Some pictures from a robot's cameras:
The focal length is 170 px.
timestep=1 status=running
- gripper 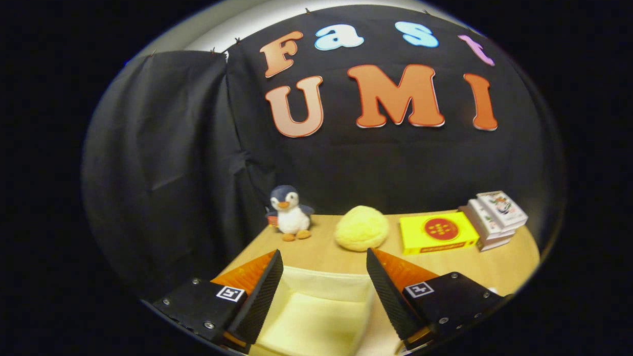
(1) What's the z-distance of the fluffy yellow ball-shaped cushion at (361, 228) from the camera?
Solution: 17.3 inches
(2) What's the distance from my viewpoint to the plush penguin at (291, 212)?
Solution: 22.9 inches
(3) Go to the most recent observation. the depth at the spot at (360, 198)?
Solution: 30.1 inches
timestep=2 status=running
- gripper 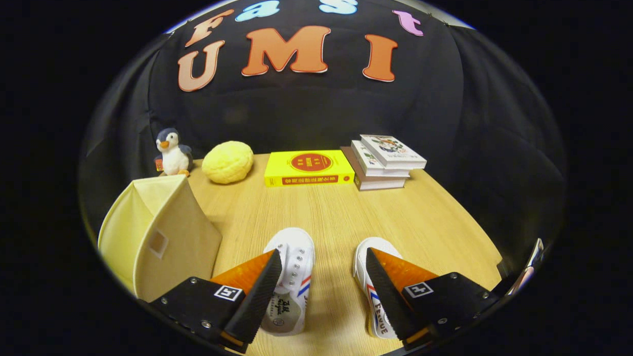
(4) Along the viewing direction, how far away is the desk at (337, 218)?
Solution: 14.4 inches
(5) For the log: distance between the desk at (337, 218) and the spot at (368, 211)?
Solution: 3.2 inches
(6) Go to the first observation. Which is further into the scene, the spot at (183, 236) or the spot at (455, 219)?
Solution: The spot at (183, 236)
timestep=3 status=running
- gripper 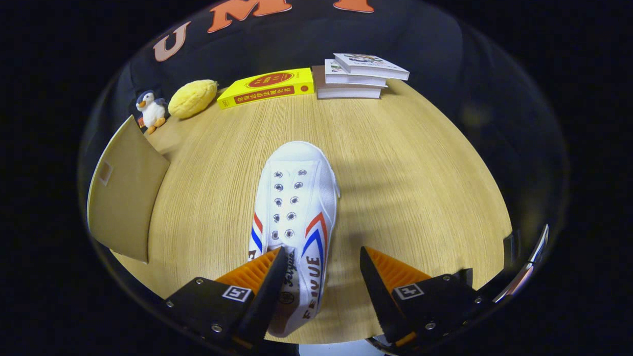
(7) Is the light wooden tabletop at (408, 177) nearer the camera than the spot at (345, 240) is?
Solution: No
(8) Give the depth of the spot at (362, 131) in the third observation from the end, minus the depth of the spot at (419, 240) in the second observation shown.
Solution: 14.4 inches
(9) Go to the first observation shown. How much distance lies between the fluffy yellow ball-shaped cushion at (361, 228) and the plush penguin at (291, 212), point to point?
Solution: 10.3 inches
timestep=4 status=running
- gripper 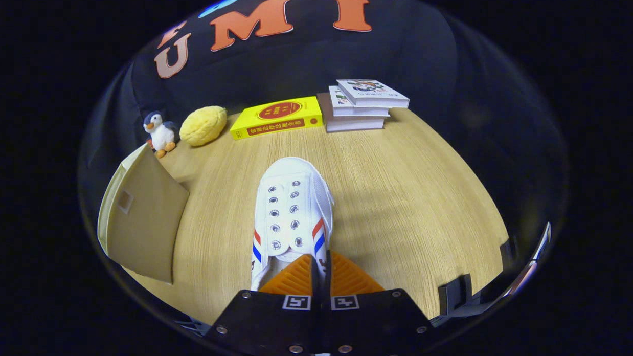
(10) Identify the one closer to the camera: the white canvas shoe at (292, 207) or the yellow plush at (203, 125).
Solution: The white canvas shoe
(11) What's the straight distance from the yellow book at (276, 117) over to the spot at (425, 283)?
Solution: 20.6 inches
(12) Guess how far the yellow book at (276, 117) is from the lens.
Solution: 17.0 inches
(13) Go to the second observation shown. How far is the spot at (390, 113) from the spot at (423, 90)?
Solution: 9.6 inches
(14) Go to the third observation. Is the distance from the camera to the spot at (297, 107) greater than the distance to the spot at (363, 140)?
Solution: Yes
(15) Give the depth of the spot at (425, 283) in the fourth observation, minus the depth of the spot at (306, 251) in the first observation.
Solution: -14.6 inches
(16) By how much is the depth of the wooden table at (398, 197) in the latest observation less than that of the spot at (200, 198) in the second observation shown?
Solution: 6.3 inches
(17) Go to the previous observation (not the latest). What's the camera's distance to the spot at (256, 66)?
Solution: 20.5 inches
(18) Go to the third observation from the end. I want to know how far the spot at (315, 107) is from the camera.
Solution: 25.9 inches
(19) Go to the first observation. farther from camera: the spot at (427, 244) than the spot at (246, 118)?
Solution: No
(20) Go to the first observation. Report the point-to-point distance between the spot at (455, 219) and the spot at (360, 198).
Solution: 17.6 inches
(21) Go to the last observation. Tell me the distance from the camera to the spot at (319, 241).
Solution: 5.2 inches
